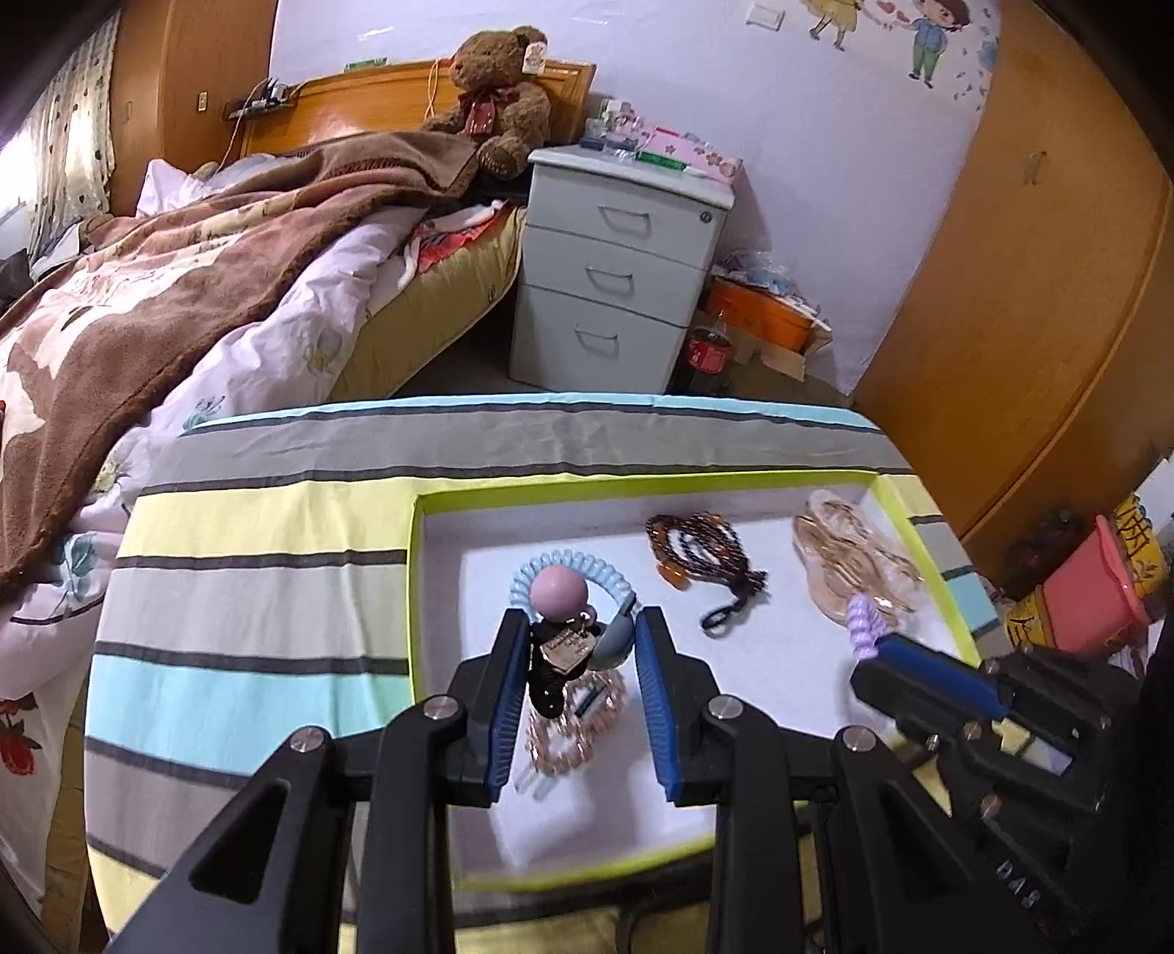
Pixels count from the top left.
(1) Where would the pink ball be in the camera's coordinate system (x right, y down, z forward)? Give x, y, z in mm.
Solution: [-6, 22, 113]
